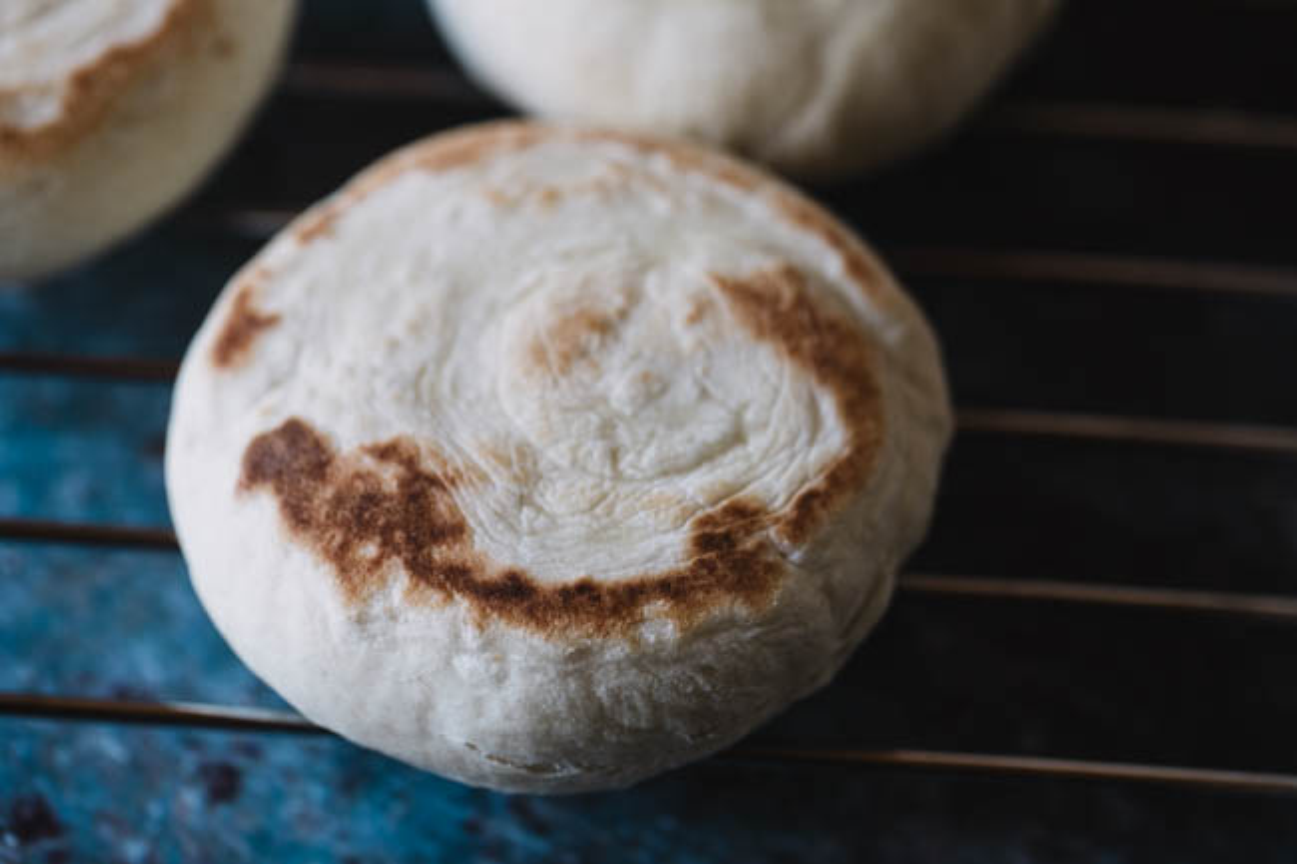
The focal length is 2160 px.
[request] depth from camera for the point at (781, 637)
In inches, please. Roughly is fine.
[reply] It's about 10 in away.
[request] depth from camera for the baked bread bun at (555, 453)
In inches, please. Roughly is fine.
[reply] It's about 10 in away.
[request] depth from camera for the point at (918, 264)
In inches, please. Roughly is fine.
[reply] It's about 13 in away.
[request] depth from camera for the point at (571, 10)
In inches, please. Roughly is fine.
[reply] It's about 12 in away.
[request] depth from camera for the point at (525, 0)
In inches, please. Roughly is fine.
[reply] It's about 12 in away.
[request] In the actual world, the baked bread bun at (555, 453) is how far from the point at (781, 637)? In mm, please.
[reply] Roughly 35 mm in a straight line.
